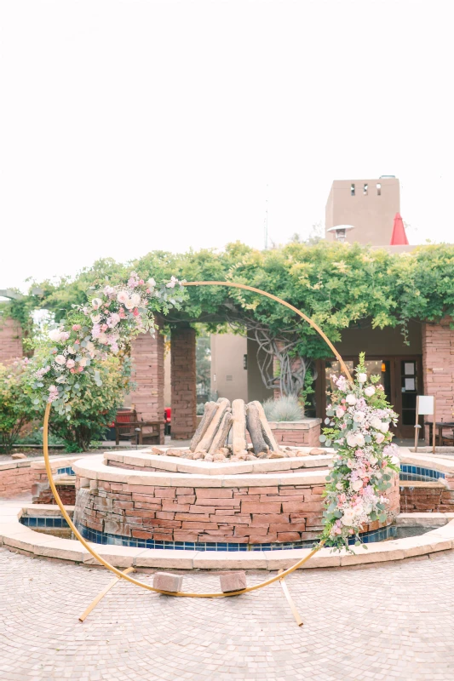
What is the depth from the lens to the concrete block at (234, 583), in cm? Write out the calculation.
Edge pixels: (219, 582), (246, 582)
Actual size across the line of sight ≈ 18.1 cm
Size in the image = 246 - 219 = 27 px
Focal length ≈ 570 px
Depth = focal length × actual size / size in the image = 570 × 18.1 / 27 = 382.1 cm
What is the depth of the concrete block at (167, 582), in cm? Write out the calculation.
Edge pixels: (153, 580), (182, 584)
Actual size across the line of sight ≈ 20.0 cm
Size in the image = √((182 - 153)² + (584 - 580)²) = 29 px
Depth = focal length × actual size / size in the image = 570 × 20.0 / 29 = 393.1 cm
